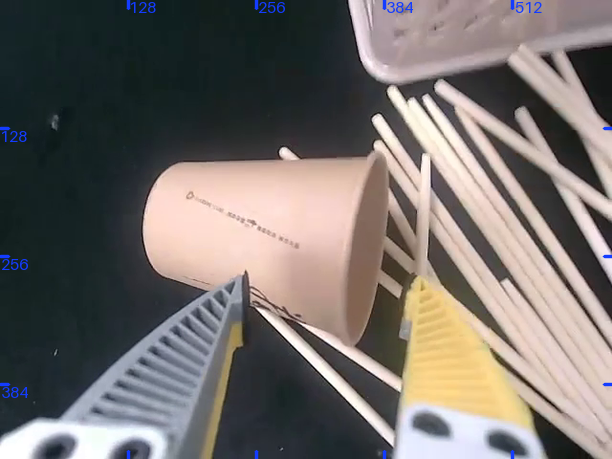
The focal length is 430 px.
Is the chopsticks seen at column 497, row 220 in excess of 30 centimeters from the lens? nope
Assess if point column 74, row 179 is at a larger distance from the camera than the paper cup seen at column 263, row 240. yep
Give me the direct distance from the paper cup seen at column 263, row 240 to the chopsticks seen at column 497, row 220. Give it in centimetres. 11.8 centimeters
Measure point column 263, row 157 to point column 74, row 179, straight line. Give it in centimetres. 10.0 centimeters
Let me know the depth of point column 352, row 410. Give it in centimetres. 19.7 centimeters
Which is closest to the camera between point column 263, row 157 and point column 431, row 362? point column 431, row 362
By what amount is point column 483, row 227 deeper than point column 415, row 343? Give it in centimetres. 10.0 centimeters
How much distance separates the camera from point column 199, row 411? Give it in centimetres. 8.4 centimeters
